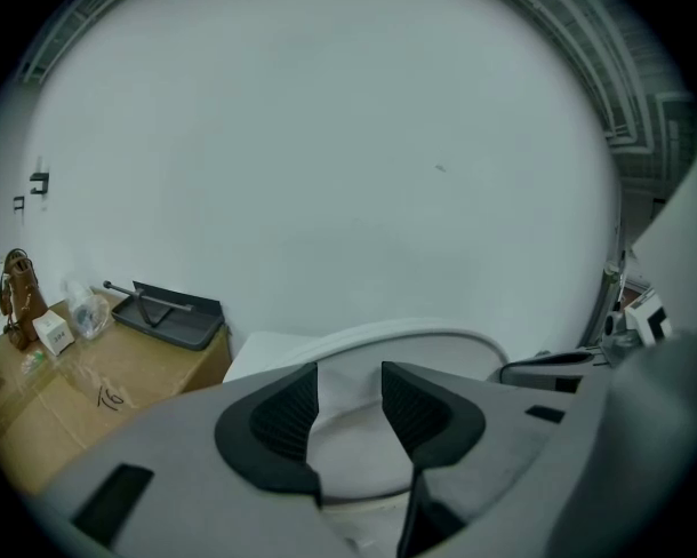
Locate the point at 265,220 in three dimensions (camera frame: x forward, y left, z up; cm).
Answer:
(27.3, 14.3, 10.2)

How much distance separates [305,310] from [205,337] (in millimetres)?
202

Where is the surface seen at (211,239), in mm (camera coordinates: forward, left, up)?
(267, 251, 73)

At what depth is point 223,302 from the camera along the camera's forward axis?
11.86 inches

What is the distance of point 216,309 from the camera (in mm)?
302

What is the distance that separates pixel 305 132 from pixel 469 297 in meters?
0.496

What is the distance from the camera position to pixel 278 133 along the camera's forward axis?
23.4 cm

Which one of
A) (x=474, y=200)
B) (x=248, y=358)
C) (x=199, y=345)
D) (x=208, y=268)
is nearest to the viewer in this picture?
(x=248, y=358)

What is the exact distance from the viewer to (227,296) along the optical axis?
30.0 centimetres

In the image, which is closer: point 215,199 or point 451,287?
point 215,199

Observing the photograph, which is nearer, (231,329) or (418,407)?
(418,407)

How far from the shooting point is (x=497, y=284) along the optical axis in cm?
38.1

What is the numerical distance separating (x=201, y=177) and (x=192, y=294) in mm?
230

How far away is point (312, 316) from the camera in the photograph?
33.0cm

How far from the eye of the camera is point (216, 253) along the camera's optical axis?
275mm

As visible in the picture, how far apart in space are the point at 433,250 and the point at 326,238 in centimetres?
21.5

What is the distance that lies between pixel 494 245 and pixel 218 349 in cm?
65.8

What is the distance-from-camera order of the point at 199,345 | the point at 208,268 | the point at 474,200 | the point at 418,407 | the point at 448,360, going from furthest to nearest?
the point at 474,200 > the point at 208,268 > the point at 199,345 > the point at 448,360 > the point at 418,407

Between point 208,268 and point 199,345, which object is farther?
point 208,268

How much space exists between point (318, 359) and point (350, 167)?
29.5cm

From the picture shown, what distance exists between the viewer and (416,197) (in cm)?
29.6

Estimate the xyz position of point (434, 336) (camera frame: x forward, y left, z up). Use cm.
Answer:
(12.1, -6.6, -4.5)

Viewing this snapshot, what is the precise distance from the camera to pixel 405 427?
0.068 metres
